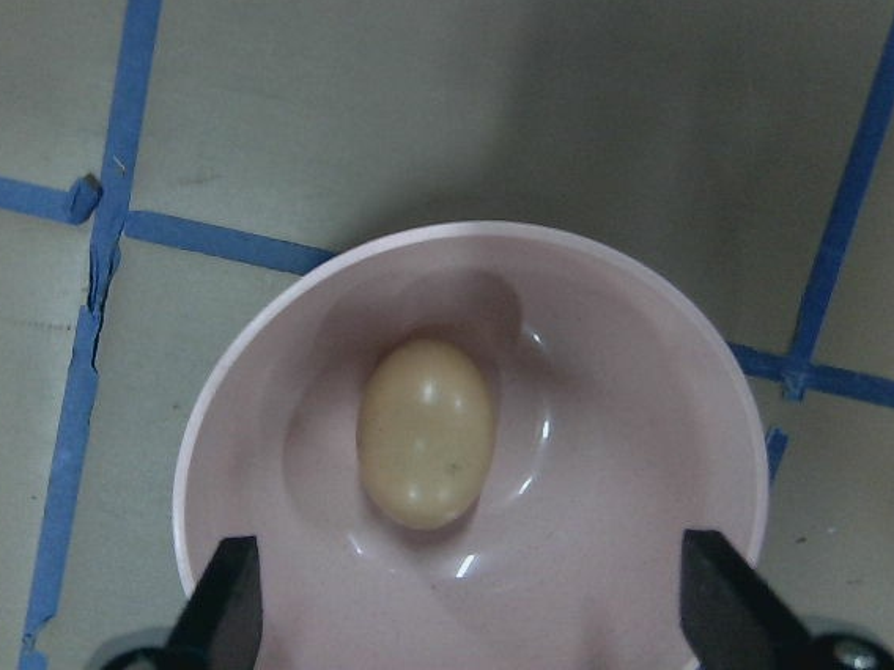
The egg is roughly 3.9 centimeters across.
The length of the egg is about 5.5 centimeters.
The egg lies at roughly 20.1 centimeters from the camera.
